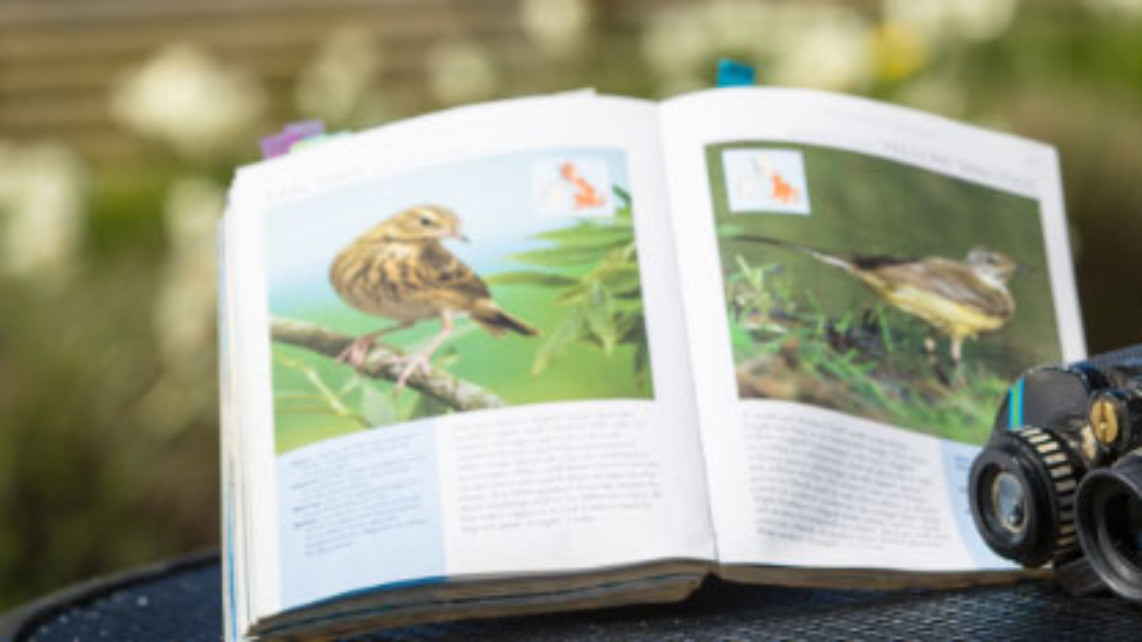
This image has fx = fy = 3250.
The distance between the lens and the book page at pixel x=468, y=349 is 44 in.
